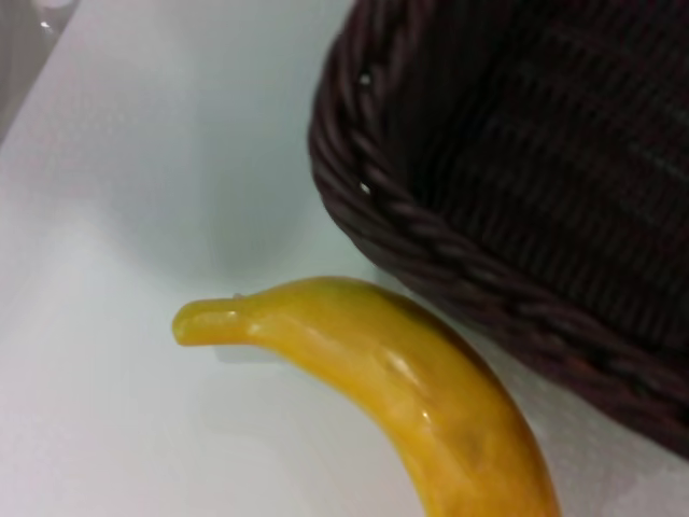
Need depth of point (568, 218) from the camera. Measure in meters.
0.233 meters.
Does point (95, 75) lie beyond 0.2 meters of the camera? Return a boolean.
True
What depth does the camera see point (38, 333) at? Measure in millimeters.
249 millimeters.
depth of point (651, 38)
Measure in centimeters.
23.7 centimeters.
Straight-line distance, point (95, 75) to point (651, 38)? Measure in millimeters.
211 millimeters.
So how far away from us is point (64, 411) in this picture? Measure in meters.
0.244 meters.
